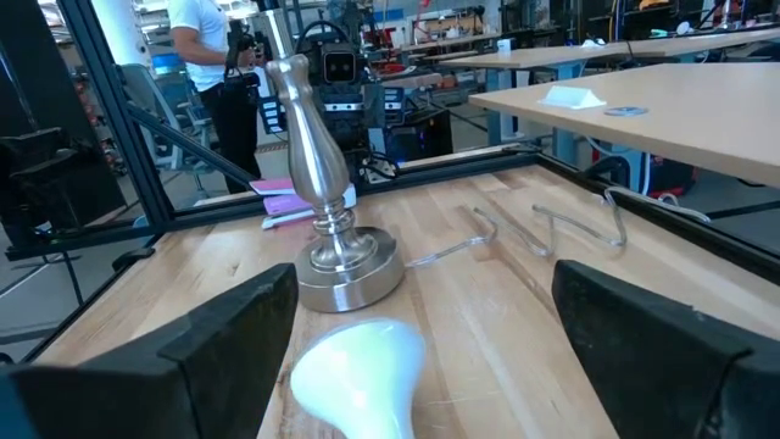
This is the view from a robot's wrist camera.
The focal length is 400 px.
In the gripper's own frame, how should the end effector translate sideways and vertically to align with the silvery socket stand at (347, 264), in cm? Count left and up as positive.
(5.4, -13.3)
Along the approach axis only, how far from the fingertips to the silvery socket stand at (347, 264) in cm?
27.3
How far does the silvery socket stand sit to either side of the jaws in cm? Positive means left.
5.4
